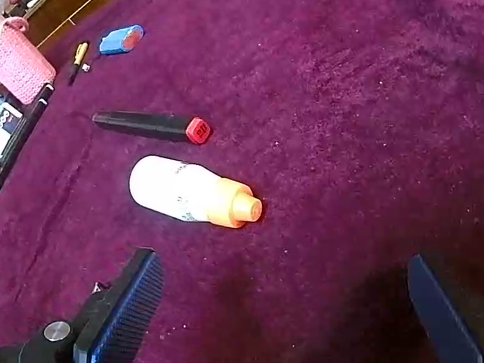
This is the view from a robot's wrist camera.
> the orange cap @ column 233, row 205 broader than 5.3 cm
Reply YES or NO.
NO.
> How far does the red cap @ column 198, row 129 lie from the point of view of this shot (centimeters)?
Somewhere near 21.4 cm.
